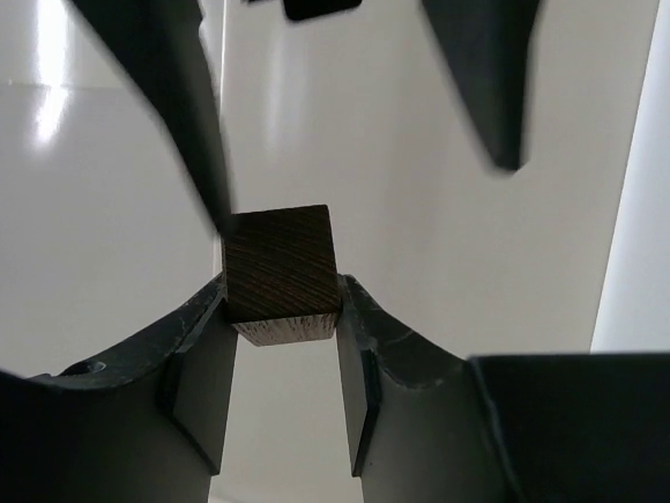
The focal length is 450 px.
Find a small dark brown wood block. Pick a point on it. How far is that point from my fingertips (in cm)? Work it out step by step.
Where the fingertips would meet: pixel (285, 281), depth: about 14.9 cm
Small dark brown wood block: pixel (283, 300), depth: about 11.4 cm
Forward = object depth - fingertip depth = 11.4 - 14.9 = -3.5 cm
Right of the fingertips: about 0.1 cm
Down from the fingertips: about 0.1 cm
Total distance = sqrt(forward^2 + right^2 + down^2) = sqrt((-3.5)^2 + 0.1^2 + 0.1^2) = 3.5 cm
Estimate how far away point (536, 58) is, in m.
0.562
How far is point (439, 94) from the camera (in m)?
0.594
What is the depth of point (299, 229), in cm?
12.0
